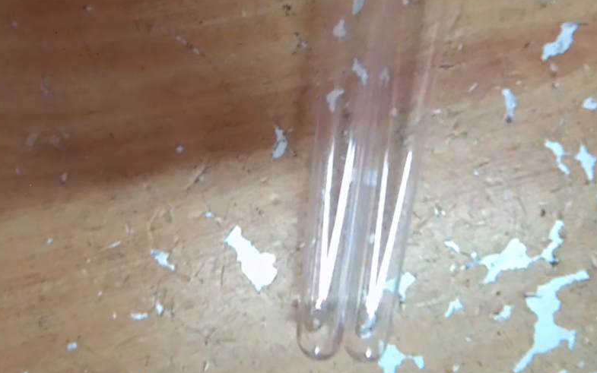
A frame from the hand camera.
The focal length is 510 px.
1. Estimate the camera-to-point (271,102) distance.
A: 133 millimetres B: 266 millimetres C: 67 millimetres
A
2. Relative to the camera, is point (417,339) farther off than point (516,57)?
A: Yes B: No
A
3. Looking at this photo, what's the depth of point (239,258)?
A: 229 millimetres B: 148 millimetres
B
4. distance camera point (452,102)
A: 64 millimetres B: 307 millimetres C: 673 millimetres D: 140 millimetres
D
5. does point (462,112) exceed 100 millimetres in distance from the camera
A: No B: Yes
B
